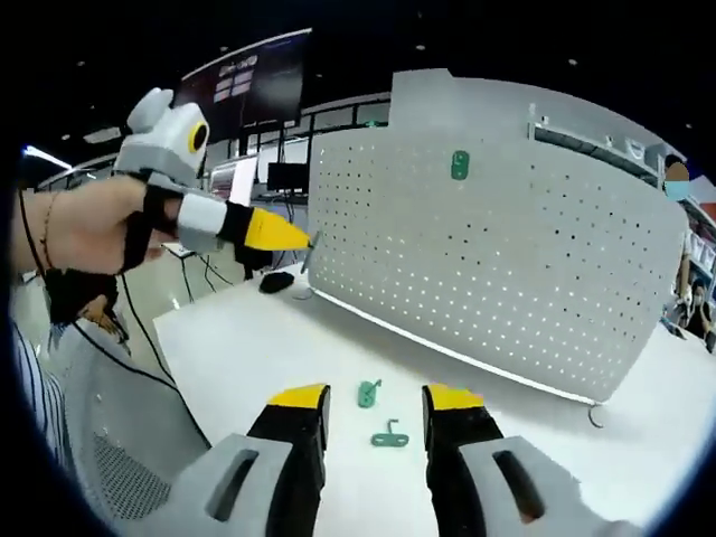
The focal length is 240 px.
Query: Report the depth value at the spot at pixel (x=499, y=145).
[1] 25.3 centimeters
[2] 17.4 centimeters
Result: 1
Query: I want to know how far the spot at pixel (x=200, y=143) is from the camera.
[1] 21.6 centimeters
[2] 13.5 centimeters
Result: 2
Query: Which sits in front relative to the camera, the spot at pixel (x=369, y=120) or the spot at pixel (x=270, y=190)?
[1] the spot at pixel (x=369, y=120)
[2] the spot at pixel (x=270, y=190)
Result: 2
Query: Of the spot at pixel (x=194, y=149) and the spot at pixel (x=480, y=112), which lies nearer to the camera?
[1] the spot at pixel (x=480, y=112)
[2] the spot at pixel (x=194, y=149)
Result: 2
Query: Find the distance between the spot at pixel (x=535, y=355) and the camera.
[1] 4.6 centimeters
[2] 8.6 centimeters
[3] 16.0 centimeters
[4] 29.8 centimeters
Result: 4
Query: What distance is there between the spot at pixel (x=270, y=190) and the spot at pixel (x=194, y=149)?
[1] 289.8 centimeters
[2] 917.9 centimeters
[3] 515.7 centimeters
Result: 1
